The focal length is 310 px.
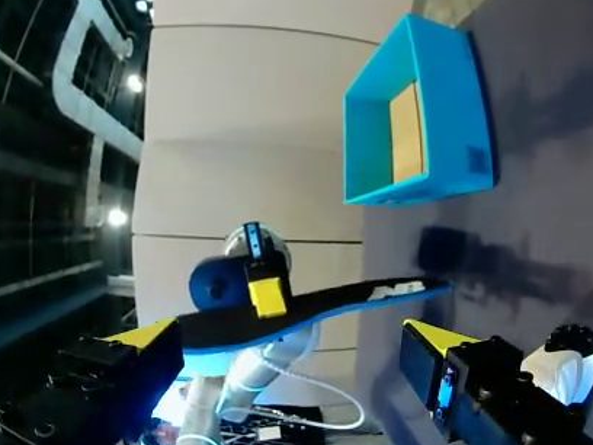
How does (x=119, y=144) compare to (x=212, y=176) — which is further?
(x=119, y=144)

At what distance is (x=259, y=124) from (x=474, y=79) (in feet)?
5.446

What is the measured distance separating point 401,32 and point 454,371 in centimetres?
57.1

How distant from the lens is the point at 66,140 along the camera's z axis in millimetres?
3713

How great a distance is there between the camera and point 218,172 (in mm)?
1912

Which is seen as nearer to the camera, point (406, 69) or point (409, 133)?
point (406, 69)

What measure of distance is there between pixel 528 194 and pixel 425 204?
29.3cm

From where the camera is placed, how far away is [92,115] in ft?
13.287

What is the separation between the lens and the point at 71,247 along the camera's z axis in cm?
413.5

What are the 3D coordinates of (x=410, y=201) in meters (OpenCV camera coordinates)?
(0.257, -0.046, 0.655)

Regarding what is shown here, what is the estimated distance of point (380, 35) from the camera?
6.053ft

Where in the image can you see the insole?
(316, 306)

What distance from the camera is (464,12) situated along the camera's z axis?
1.304 metres

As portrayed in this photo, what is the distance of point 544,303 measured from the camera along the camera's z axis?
305 mm

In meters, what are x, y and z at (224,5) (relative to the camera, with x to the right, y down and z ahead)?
(-0.465, -1.408, 1.583)

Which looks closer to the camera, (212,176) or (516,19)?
(516,19)

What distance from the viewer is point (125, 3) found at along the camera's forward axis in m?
3.561

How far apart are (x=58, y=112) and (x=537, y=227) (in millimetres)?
5250
